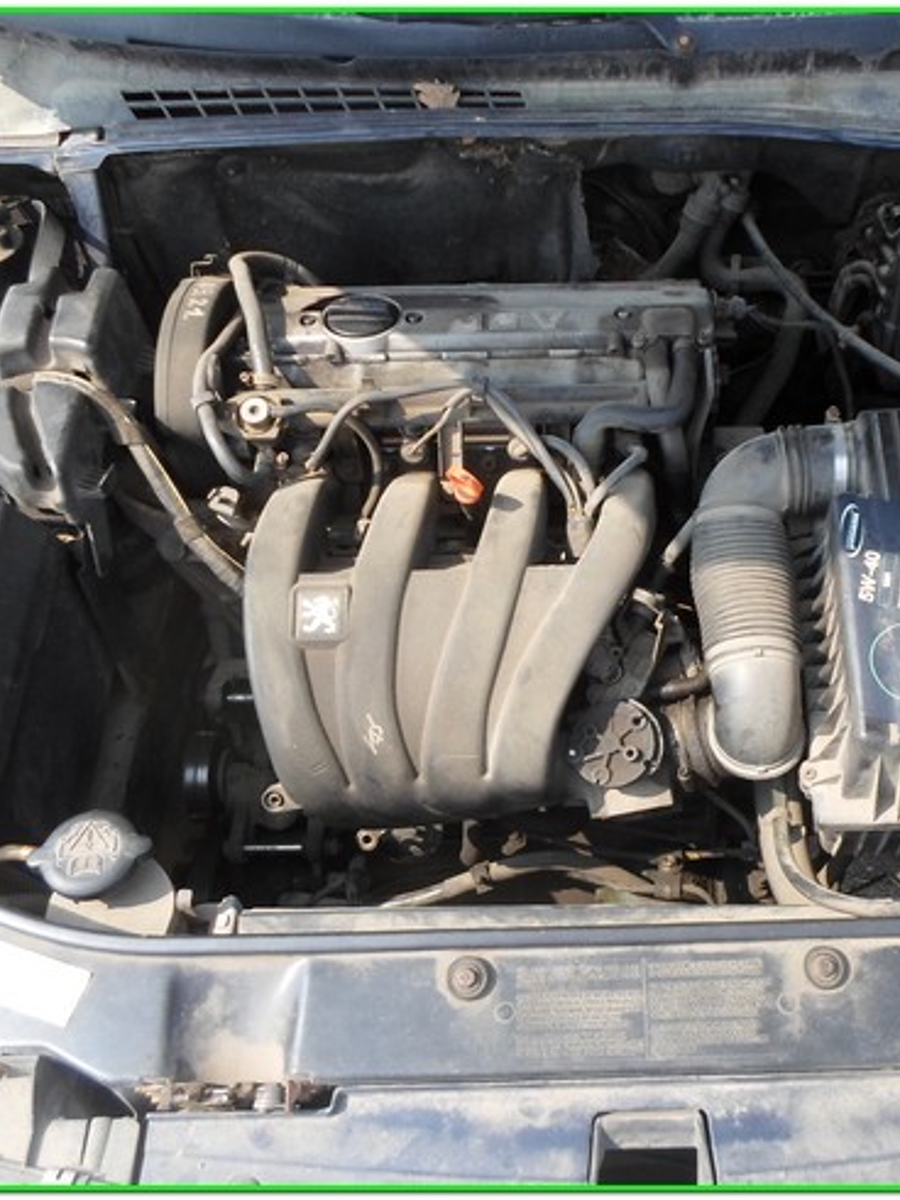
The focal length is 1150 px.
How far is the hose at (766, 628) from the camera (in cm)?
90.8
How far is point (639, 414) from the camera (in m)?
0.92
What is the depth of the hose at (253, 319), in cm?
97.3
